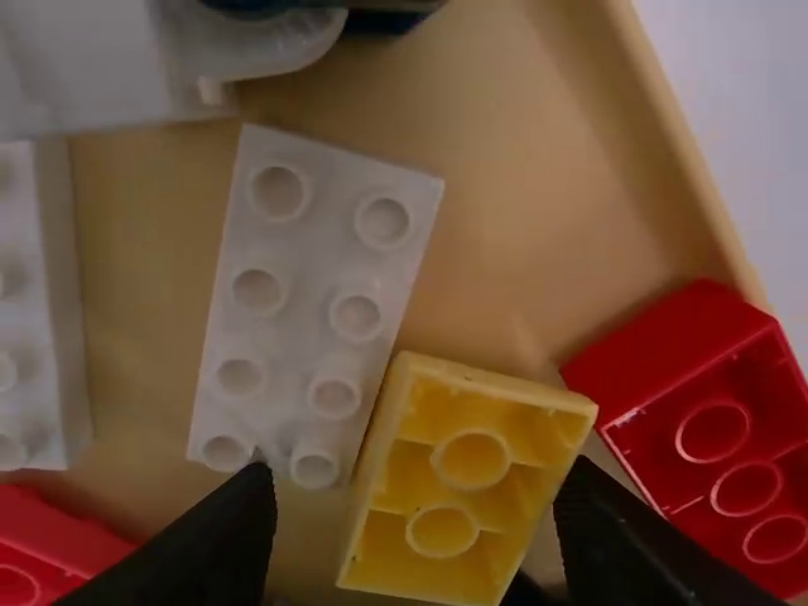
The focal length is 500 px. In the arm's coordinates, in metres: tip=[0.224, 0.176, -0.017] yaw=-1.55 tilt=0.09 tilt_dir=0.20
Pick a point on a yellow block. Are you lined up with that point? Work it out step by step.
Yellow block: pixel (445, 529)
Spot straight below the gripper: (417, 486)
Error right in the picture ≈ 0.005 m
Error up in the picture ≈ 0.000 m
Picture right, in the arm's axes = (cos(yaw), sin(yaw)) = (cos(-1.55), sin(-1.55)) = (0.021, -1.000)
Picture up, in the arm's axes = (-sin(yaw), cos(yaw)) = (1.000, 0.021)
Move = error right · picture right + error up · picture up = 0.005 · (0.021, -1.000) + 0.000 · (1.000, 0.021) = (0.000, -0.005) m
Goal = tip + move = (0.224, 0.176) + (0.000, -0.005) = (0.224, 0.171) m
Distance to move = √(0.000² + (-0.005)²) = 0.005 m
Lined up (within 0.02 m)? 0.005 < 0.02, so yes
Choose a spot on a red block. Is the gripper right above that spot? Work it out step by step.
Red block: pixel (759, 442)
Spot straight below the gripper: (417, 486)
Error right in the picture ≈ 0.060 m
Error up in the picture ≈ 0.013 m
Picture right, in the arm's axes = (cos(yaw), sin(yaw)) = (cos(-1.55), sin(-1.55)) = (0.021, -1.000)
Picture up, in the arm's axes = (-sin(yaw), cos(yaw)) = (1.000, 0.021)
Move = error right · picture right + error up · picture up = 0.060 · (0.021, -1.000) + 0.013 · (1.000, 0.021) = (0.014, -0.060) m
Goal = tip + move = (0.224, 0.176) + (0.014, -0.060) = (0.238, 0.116) m
Distance to move = √(0.014² + (-0.060)²) = 0.062 m
Lined up (within 0.02 m)? 0.062 ≥ 0.02, so no
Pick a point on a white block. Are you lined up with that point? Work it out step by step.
White block: pixel (303, 297)
Spot straight below the gripper: (417, 486)
Error right in the picture ≈ -0.018 m
Error up in the picture ≈ 0.039 m
Picture right, in the arm's axes = (cos(yaw), sin(yaw)) = (cos(-1.55), sin(-1.55)) = (0.021, -1.000)
Picture up, in the arm's axes = (-sin(yaw), cos(yaw)) = (1.000, 0.021)
Move = error right · picture right + error up · picture up = -0.018 · (0.021, -1.000) + 0.039 · (1.000, 0.021) = (0.039, 0.019) m
Goal = tip + move = (0.224, 0.176) + (0.039, 0.019) = (0.263, 0.195) m
Distance to move = √(0.039² + 0.019²) = 0.043 m
Lined up (within 0.02 m)? 0.043 ≥ 0.02, so no
